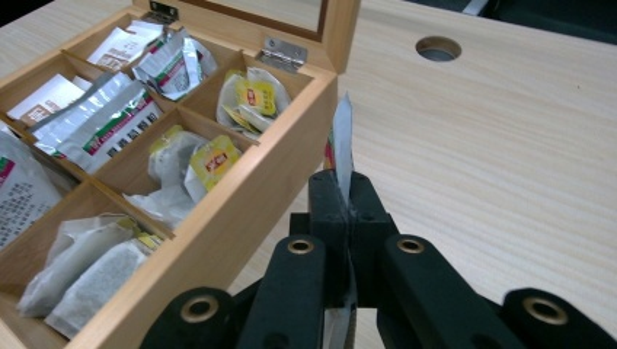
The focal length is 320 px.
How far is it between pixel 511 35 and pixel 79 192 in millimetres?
441

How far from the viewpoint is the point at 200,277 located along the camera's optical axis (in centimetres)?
17.7

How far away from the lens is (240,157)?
18.3 centimetres

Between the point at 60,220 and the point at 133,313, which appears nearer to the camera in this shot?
the point at 133,313

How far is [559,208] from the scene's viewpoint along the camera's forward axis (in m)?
0.231

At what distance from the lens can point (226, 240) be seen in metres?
0.185

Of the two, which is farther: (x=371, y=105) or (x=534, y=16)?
(x=534, y=16)

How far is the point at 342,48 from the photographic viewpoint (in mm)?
216

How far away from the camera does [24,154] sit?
20.0 centimetres

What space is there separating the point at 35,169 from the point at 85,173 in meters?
0.051

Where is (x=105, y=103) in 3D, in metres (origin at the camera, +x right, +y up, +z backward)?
(-0.131, 0.045, -0.203)

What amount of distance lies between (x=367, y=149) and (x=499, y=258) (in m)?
0.128

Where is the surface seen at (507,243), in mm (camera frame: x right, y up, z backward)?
(139, -48, -219)

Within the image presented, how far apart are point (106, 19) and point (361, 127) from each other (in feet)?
0.834

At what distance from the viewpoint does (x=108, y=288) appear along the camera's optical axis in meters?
0.165

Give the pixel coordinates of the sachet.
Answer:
(344, 149)

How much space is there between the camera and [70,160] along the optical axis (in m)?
0.185

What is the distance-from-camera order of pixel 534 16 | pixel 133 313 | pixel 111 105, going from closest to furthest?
pixel 133 313
pixel 111 105
pixel 534 16
